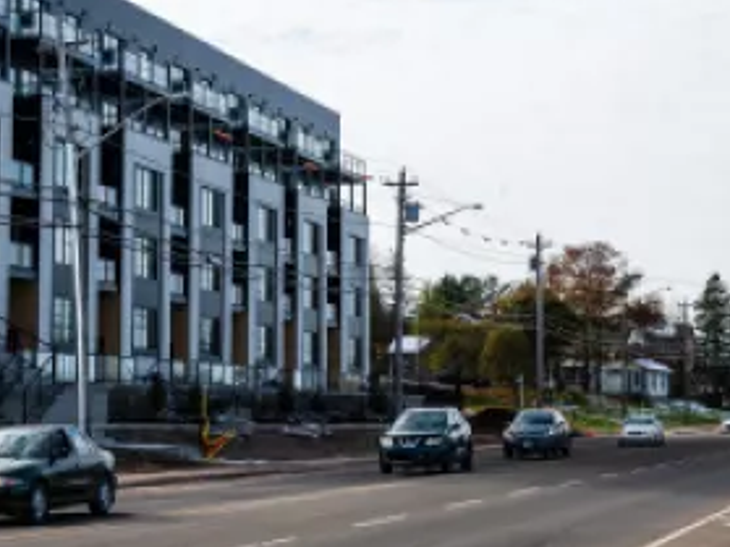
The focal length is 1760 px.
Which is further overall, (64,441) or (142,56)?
(142,56)

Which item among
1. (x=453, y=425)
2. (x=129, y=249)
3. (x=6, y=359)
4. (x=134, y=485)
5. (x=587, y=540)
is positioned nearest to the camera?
(x=587, y=540)

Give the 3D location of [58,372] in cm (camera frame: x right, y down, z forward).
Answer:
(-1012, 330, 5793)

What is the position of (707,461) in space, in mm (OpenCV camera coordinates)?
(10511, 5769, 55162)

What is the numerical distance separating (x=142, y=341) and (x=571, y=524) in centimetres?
4477

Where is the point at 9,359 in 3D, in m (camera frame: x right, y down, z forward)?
(-11.13, 2.71, 54.67)

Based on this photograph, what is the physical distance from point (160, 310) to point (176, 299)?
2.93 metres

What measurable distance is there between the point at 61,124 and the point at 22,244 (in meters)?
5.32

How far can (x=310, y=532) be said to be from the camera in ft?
80.2

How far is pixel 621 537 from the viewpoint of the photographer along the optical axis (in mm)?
24854

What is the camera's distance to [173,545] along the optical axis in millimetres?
21781

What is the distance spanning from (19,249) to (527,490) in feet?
95.0

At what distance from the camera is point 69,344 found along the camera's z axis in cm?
6291

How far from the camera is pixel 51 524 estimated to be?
2540 centimetres

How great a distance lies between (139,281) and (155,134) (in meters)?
6.23

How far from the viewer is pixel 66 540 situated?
73.1 feet

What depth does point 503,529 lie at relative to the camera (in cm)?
2567

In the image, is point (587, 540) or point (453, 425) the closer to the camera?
point (587, 540)

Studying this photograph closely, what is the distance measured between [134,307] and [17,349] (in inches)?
513

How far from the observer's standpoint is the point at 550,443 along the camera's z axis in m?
55.6

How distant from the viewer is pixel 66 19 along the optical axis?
67960 mm

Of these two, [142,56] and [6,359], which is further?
[142,56]

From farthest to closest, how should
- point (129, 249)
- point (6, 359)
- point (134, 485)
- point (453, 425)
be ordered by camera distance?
1. point (129, 249)
2. point (6, 359)
3. point (453, 425)
4. point (134, 485)
